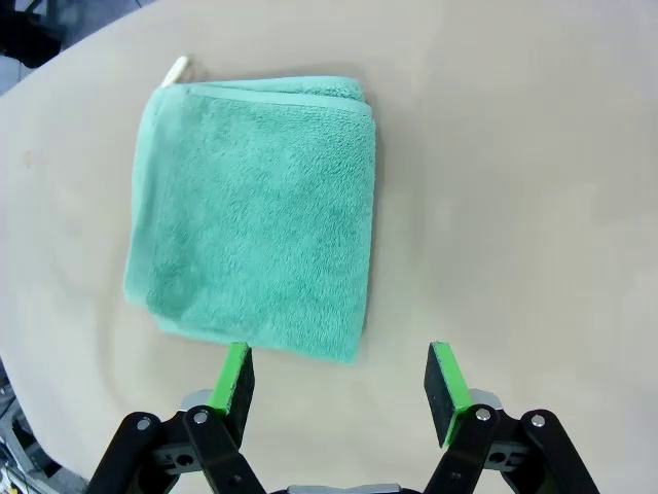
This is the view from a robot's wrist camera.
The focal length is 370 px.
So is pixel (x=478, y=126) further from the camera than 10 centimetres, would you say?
Yes.

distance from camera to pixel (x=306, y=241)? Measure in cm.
22.9 centimetres.

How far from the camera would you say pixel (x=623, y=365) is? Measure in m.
0.214 metres.

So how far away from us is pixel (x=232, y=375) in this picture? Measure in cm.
11.8 centimetres.

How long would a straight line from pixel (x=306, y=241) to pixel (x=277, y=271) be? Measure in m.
0.028 metres.

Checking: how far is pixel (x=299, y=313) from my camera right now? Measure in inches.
9.4 inches.

